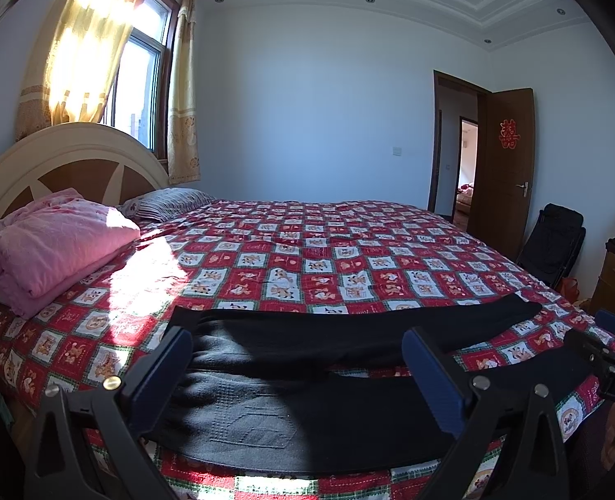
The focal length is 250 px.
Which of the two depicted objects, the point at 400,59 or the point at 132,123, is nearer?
the point at 132,123

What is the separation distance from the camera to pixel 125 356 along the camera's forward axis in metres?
0.311

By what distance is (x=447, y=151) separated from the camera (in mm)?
3784

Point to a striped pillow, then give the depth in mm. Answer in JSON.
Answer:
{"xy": [166, 202], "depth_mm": 1195}

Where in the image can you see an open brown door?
(505, 160)

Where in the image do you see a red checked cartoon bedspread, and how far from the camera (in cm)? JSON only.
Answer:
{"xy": [344, 256], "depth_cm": 79.4}

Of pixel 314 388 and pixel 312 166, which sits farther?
pixel 312 166

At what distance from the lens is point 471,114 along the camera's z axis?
138.52 inches

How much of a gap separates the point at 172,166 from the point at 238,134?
0.846 metres

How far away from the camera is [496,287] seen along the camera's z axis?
0.606 meters

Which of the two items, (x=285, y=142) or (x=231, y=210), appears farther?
(x=285, y=142)

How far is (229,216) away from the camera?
1.211 m

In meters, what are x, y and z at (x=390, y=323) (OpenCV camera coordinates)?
(0.161, 0.141, 0.456)

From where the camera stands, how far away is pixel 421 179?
2486mm

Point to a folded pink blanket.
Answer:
(51, 247)

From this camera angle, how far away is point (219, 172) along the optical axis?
2356 mm

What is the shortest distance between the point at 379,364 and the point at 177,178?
1.898m

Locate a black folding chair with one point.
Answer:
(555, 243)

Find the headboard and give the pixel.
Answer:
(56,156)

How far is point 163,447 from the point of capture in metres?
0.200

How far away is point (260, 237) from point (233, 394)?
640mm

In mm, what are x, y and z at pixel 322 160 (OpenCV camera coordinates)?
(154, -879, 2389)

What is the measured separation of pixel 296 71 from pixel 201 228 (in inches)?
78.71
